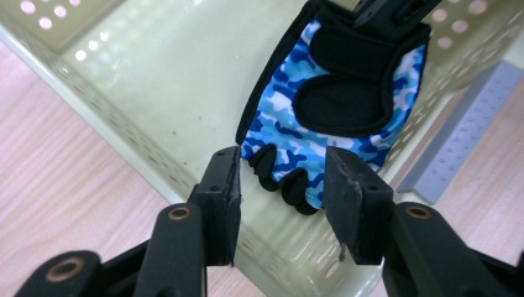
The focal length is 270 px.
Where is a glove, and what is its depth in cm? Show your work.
Position in the image: (334, 95)
Opposite edges: (283, 199), (365, 34)
Size in pixels = √((365 - 283)² + (199 - 34)²) = 184 px
Real size ≈ 10.9 cm
Depth = focal length × real size / size in pixels = 270 × 10.9 / 184 = 16.0 cm
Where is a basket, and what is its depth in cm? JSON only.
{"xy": [153, 64], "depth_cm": 22.5}
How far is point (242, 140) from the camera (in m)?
0.18
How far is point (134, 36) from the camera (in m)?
0.23
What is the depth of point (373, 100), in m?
0.15
